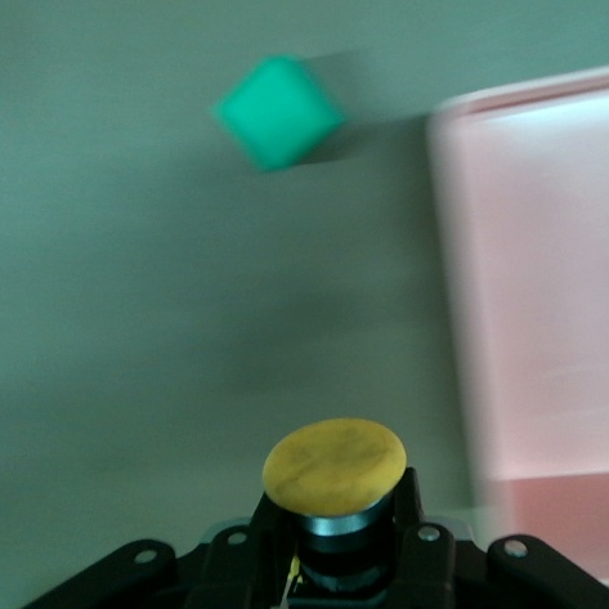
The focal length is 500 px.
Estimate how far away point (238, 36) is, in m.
0.321
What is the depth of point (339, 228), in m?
0.361
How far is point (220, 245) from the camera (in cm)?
37.7
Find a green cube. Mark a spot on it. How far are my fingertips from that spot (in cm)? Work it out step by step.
Where the fingertips would meet: at (344, 492), depth ≈ 16.4 cm
Green cube: at (278, 112), depth ≈ 29.1 cm
Forward = object depth − fingertip depth = 29.1 − 16.4 = 12.7 cm
Right of the fingertips ≈ -4.7 cm
Down from the fingertips ≈ -17.6 cm
Total distance = √(forward² + right² + down²) = √(12.7² + (-4.7)² + (-17.6)²) = 22.2 cm
